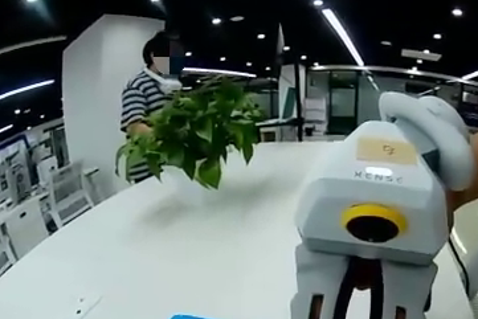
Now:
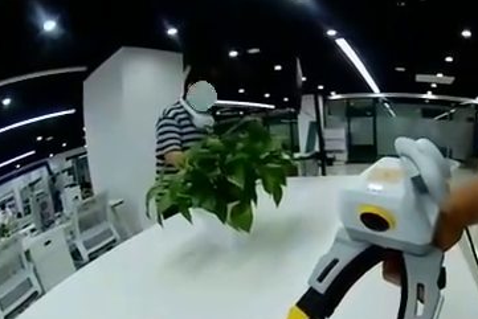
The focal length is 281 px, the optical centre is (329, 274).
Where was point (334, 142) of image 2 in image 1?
[314, 112]
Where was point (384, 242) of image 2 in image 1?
moved
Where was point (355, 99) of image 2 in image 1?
[338, 71]
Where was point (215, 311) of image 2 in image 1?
[177, 265]
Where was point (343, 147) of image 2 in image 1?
[323, 118]
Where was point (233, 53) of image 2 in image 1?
[216, 20]
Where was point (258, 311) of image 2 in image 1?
[220, 264]
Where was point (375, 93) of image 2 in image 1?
[359, 65]
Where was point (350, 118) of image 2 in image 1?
[331, 89]
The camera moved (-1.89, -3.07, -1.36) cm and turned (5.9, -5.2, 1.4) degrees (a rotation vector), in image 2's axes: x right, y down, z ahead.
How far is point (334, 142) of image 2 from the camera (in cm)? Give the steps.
In image 1: (314, 112)
Lens distortion: too large to triangulate
Estimated depth ~ 549.4 cm
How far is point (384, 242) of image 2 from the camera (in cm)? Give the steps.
In image 1: it moved, so can't triangulate
Estimated depth ~ 22.6 cm
